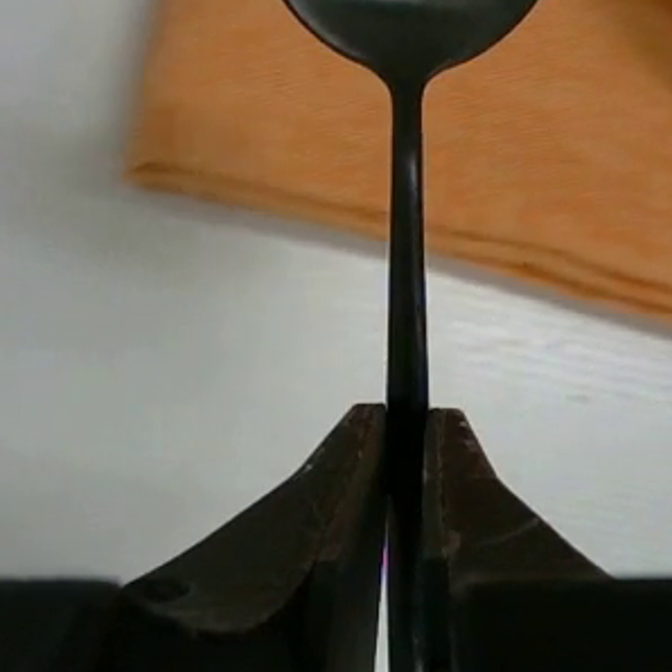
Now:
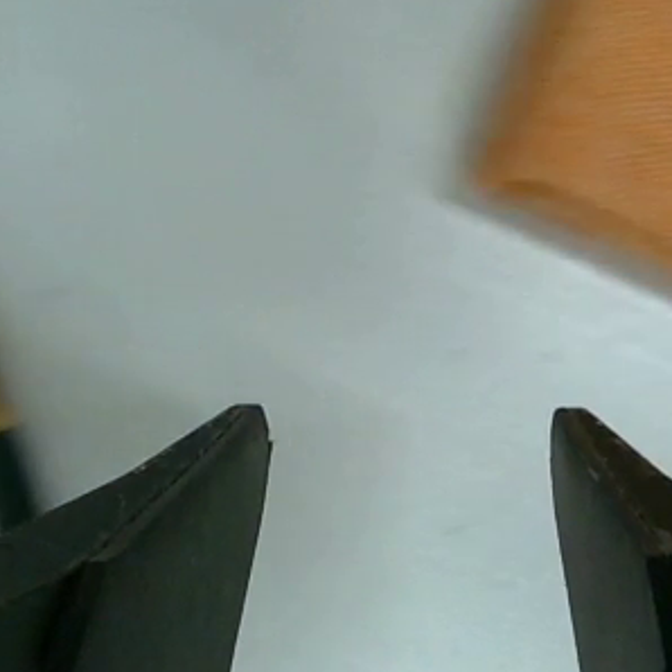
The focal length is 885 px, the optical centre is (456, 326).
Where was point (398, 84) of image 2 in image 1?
[44, 112]
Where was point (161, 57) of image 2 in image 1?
out of view
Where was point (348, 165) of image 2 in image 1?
[14, 186]
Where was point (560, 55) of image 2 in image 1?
[154, 59]
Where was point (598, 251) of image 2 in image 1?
[250, 216]
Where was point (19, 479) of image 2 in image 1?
out of view
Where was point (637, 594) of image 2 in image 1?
on the gripper
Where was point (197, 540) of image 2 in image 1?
on the gripper
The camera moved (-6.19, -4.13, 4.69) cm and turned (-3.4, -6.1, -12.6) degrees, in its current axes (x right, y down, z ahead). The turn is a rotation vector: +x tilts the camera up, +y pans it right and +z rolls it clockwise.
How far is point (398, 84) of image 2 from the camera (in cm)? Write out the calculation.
Same point in image 1: (44, 112)
Lens distortion: small
With the camera's turn undone = (44, 112) rotated by (3.4, 6.1, 12.6) degrees = (206, -8)
Parallax in x = 206 - 398 = -192 px
Pixels from centre = 206 - 456 = -250 px
Depth = (focal length · move right - pixels from centre · move ahead) / parallax = (885 · (-6.19) - (-250) · 4.69) / (-192) = (-5478.15 - (-1172.5)) / (-192) = -4305.65 / (-192) = 22.4 cm
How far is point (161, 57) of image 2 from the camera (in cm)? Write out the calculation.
Same point in image 1: out of view, so can't triangulate
Depth ≈ 21.1 cm
